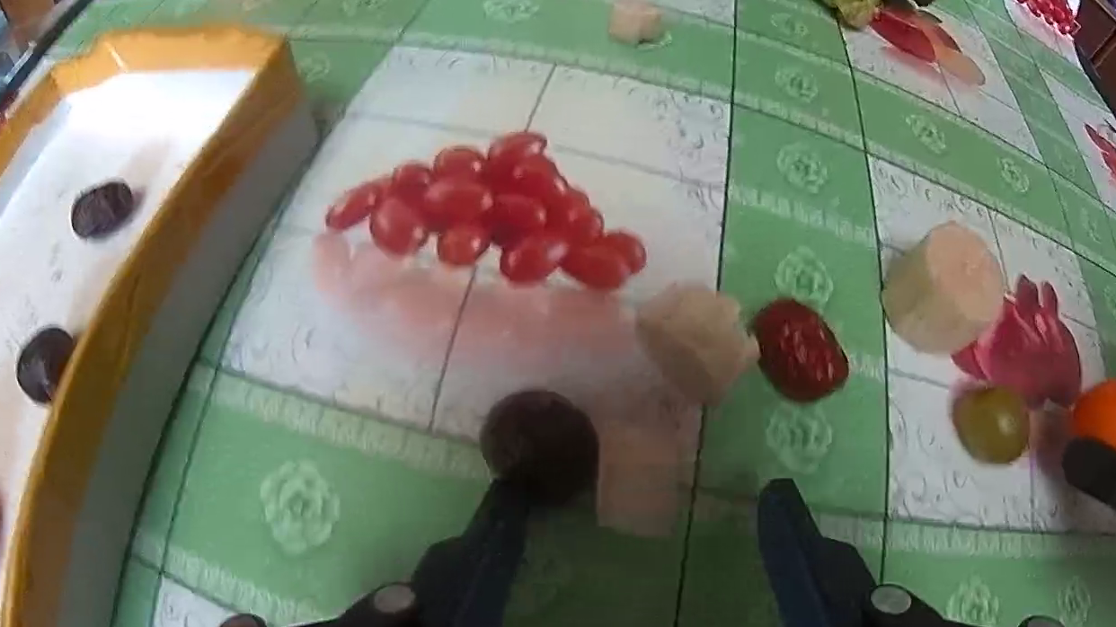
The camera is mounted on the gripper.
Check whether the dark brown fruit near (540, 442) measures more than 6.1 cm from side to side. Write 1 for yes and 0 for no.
0
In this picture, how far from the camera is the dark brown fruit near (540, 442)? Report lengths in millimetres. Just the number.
112
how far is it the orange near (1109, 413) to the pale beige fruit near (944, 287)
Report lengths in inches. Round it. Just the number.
3
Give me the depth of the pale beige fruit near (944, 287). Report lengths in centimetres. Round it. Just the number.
14
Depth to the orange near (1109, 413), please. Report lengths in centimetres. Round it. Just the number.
13
